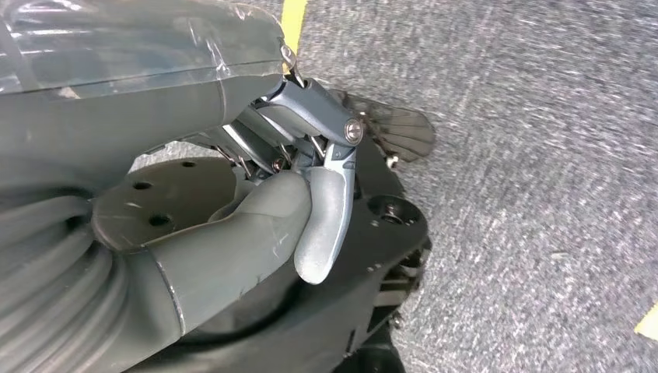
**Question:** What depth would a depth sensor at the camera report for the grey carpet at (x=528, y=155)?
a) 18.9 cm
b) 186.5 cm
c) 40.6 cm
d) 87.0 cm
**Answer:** c) 40.6 cm

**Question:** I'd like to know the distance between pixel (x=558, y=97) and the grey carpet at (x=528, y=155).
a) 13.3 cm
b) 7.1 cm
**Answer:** b) 7.1 cm

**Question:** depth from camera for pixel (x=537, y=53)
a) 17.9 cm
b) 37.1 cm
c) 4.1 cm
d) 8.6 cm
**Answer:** b) 37.1 cm

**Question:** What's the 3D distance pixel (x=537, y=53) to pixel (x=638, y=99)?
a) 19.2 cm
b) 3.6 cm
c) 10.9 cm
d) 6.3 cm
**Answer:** c) 10.9 cm

